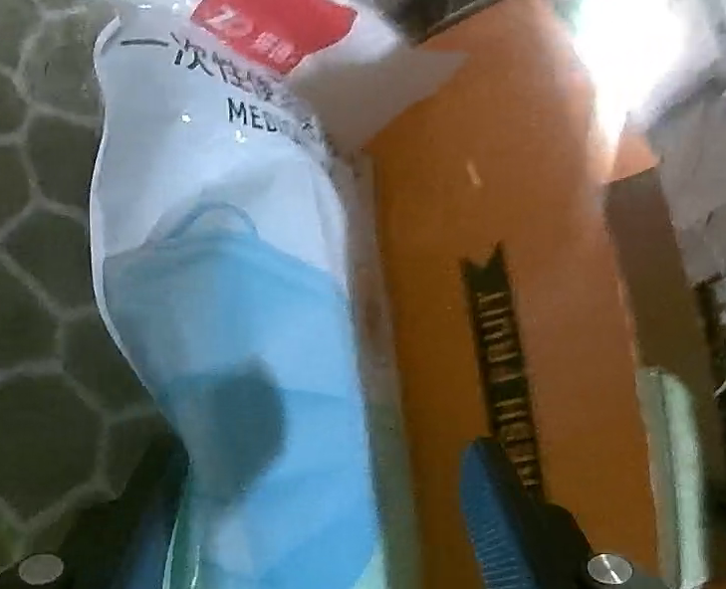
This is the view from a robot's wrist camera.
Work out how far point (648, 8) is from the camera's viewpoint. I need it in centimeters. Measured from the camera, point (648, 8) is 91.9 cm away.
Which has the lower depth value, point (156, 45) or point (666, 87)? In this photo, of point (156, 45) and point (666, 87), the one closer to the camera is point (156, 45).
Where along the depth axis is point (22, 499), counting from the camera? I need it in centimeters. From the viewpoint of this photo, point (22, 499) is 11.5 cm away.
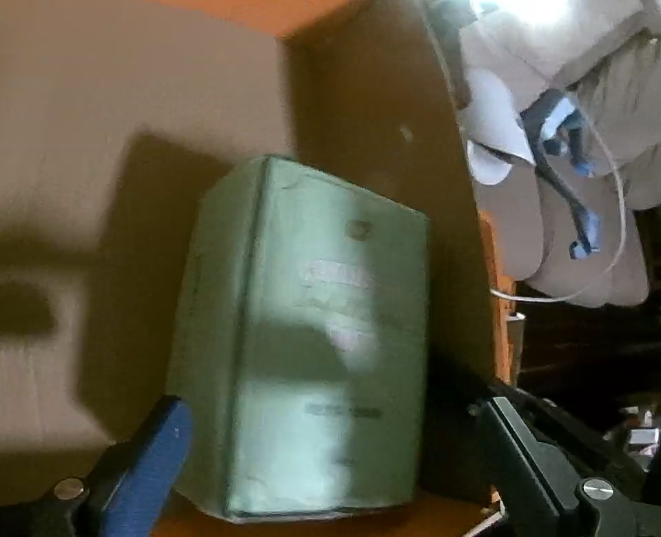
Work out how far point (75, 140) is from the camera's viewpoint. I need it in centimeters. Measured from the camera, point (75, 140) is 16.9 cm away.
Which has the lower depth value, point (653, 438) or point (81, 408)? In this photo, of point (653, 438) and point (81, 408), the one closer to the camera is point (81, 408).
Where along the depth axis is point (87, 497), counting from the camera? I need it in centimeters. From the viewpoint of this photo, point (87, 497) is 6.1 cm away.
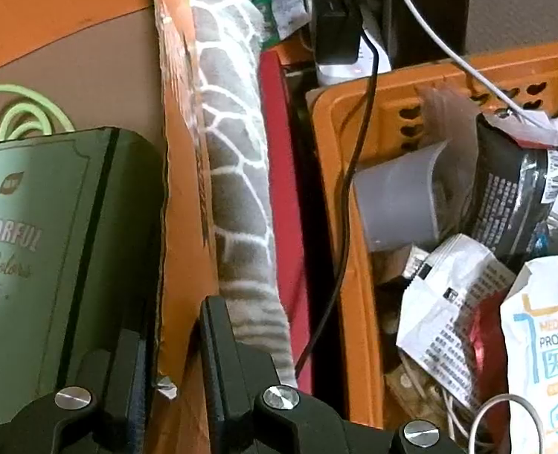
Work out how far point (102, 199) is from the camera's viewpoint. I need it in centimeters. Measured from the camera, point (102, 199) is 13.4 cm away.
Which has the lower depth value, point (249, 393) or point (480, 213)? In this photo, of point (249, 393) and point (480, 213), the one closer to the camera is point (249, 393).
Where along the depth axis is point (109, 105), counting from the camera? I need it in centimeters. From the viewpoint of this photo, point (109, 105) is 24.6 cm away.
